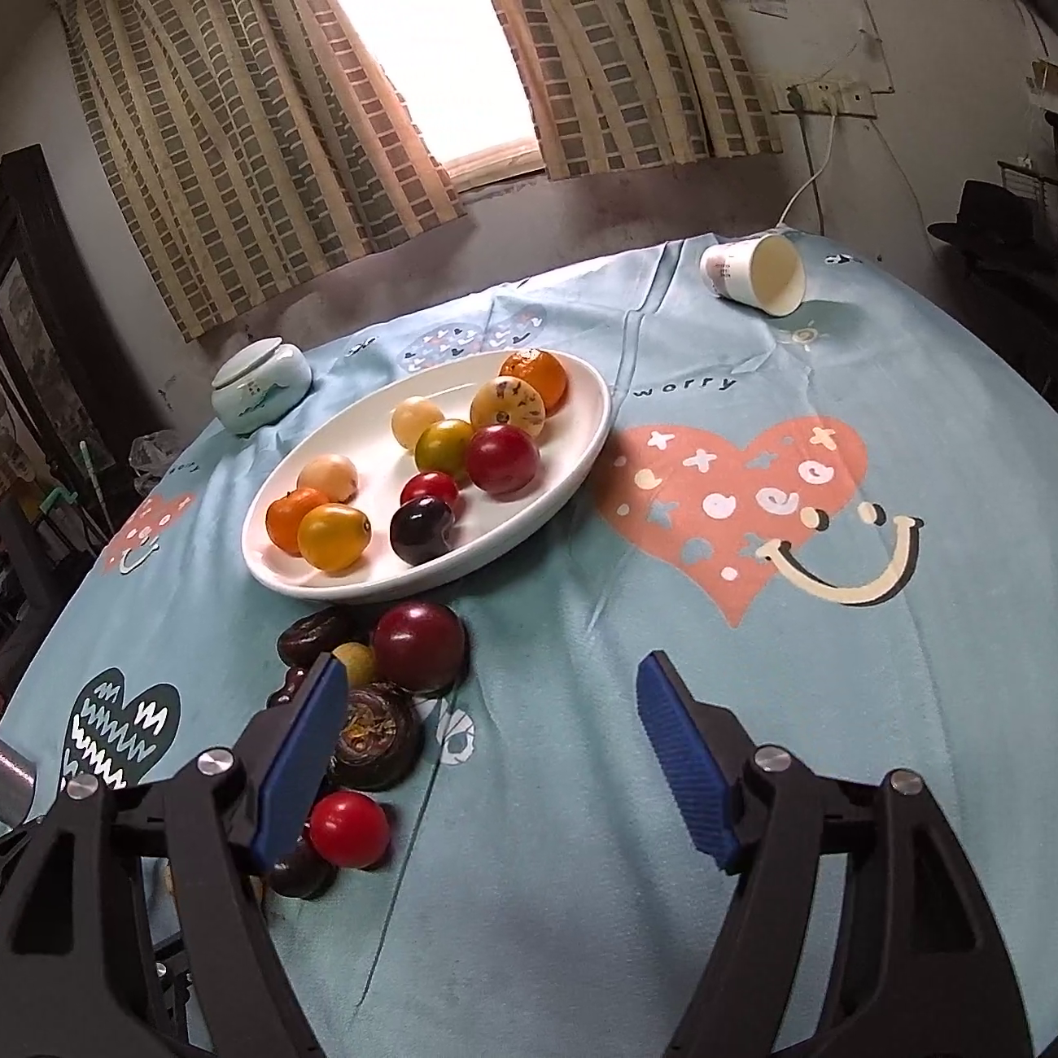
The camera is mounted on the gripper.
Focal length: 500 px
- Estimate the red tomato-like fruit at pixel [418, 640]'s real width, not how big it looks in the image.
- 0.039m
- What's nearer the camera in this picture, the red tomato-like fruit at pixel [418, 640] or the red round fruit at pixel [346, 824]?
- the red round fruit
